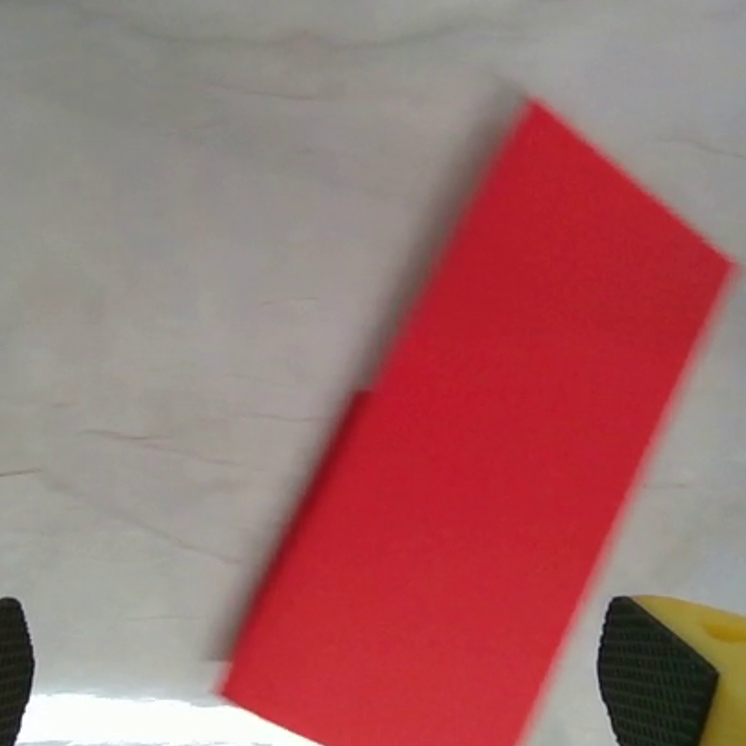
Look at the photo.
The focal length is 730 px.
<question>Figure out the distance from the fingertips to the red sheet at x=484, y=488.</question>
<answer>about 14.7 cm</answer>
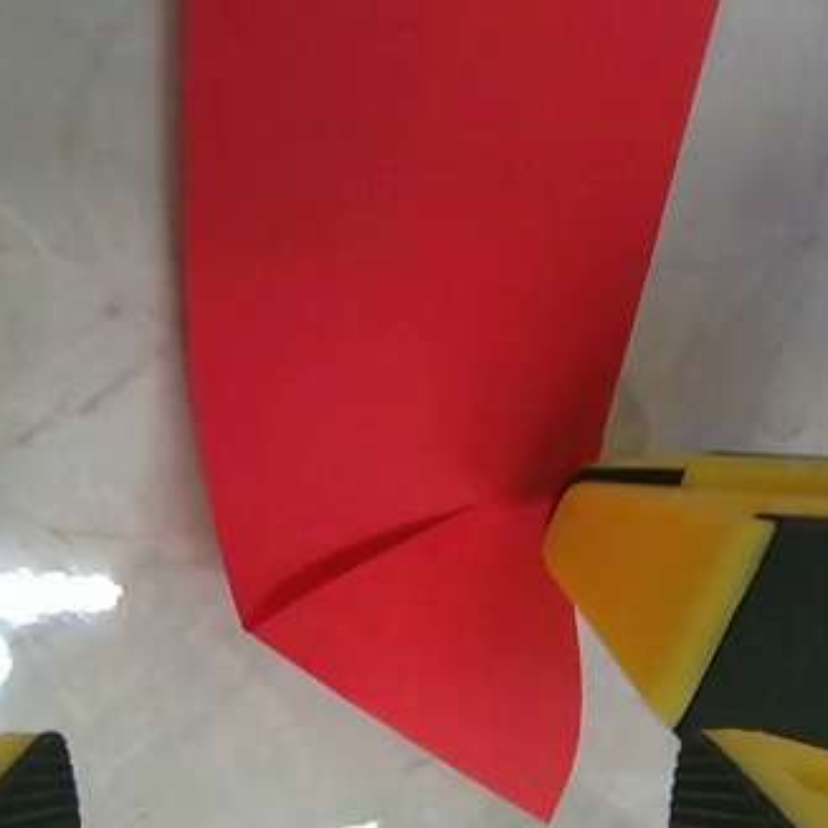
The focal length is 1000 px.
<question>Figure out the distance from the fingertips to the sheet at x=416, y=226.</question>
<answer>about 8.0 cm</answer>
